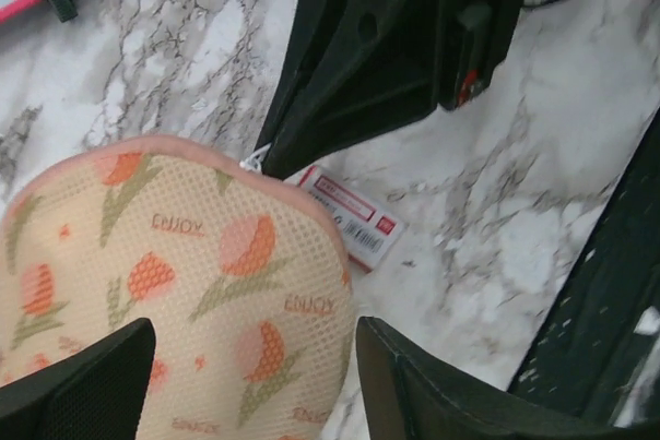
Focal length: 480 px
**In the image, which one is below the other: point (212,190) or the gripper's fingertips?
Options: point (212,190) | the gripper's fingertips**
the gripper's fingertips

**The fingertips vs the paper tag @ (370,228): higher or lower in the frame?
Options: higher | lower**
lower

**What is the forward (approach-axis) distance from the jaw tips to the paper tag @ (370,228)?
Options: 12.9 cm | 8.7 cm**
12.9 cm

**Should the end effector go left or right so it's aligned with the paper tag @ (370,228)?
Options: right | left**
right

